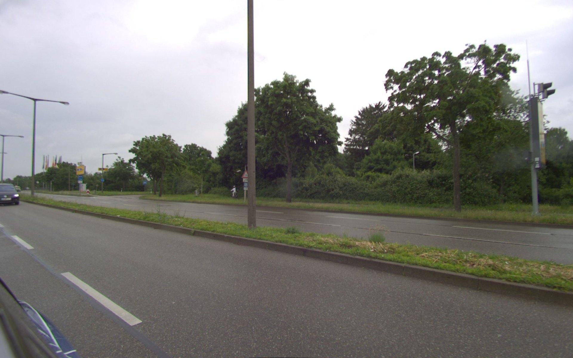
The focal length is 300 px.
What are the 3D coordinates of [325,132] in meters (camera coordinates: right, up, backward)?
(3.29, 3.38, -22.63)

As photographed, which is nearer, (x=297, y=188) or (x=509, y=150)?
(x=509, y=150)

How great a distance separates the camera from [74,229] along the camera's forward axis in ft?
33.9

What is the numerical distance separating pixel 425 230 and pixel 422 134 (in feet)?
37.7

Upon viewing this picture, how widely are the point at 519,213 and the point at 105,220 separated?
65.0ft

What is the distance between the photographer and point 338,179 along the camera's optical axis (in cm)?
2950

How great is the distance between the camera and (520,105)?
68.2 ft

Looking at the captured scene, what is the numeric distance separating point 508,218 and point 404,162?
26.3 meters

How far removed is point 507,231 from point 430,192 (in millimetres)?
12900

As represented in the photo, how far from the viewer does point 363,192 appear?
85.6 ft

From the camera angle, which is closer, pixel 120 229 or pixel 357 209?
pixel 120 229

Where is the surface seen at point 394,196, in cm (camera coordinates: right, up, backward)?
(908, -148, -2412)

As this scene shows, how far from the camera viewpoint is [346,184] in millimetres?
28415

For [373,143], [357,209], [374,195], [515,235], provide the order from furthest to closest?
1. [373,143]
2. [374,195]
3. [357,209]
4. [515,235]

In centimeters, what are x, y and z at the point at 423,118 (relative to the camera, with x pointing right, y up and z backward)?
(799, 327, -1679)

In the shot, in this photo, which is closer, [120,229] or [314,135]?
[120,229]

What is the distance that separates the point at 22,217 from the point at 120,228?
9.21m

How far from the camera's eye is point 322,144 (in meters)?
23.2

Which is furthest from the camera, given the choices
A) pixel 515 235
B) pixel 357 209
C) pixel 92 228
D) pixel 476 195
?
pixel 476 195

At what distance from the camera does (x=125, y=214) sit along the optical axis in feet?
43.5

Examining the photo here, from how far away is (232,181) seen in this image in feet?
137

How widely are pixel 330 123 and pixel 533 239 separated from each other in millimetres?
17077

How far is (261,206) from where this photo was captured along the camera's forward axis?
2420 centimetres
